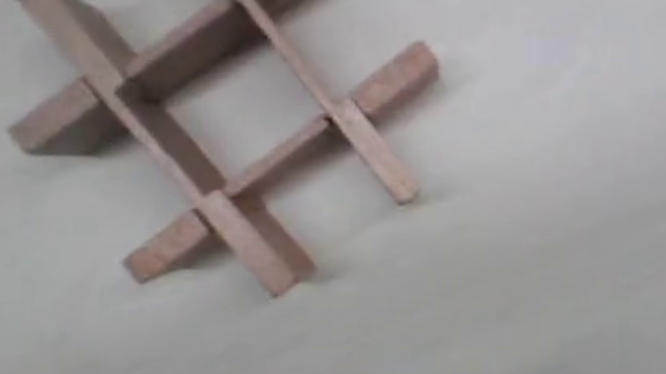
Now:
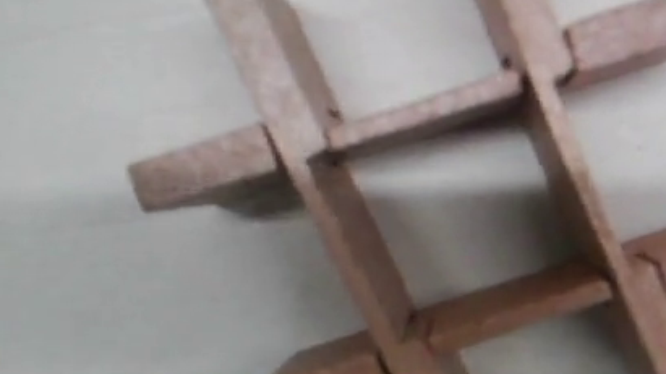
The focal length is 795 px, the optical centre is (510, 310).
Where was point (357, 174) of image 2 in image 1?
[170, 107]
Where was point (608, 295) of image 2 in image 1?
[325, 125]
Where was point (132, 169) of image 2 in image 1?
[10, 130]
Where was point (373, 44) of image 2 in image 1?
[150, 17]
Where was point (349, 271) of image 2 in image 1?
[162, 151]
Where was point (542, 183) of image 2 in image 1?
[293, 74]
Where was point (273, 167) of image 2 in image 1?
[95, 102]
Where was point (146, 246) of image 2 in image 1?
[51, 198]
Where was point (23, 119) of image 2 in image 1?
out of view
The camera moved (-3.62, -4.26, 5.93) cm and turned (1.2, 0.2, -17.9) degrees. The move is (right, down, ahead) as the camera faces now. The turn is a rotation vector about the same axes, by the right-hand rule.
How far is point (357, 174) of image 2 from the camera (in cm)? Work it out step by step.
Same point in image 1: (170, 107)
Lens distortion: small
Corrected for the turn = (170, 107) rotated by (-1.2, -0.2, 17.9) degrees = (245, 30)
Parallax in y = 30 - 174 = -144 px
Pixels from centre = 30 - 310 = -280 px
Depth = (focal length * move down - pixels from centre * move ahead) / parallax = (795 * (-4.26) - (-280) * 5.93) / (-144) = (-3386.7 - (-1660.4)) / (-144) = -1726.3 / (-144) = 12.0 cm
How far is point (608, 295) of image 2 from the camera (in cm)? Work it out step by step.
Same point in image 1: (325, 125)
Lens distortion: small
Corrected for the turn = (325, 125) rotated by (-1.2, -0.2, 17.9) degrees = (386, 94)
Parallax in x = 386 - 608 = -222 px
Pixels from centre = 386 - 510 = -124 px
Depth = (focal length * move right - pixels from centre * move ahead) / parallax = (795 * (-3.62) - (-124) * 5.93) / (-222) = (-2877.9 - (-735.32)) / (-222) = -2142.58 / (-222) = 9.7 cm
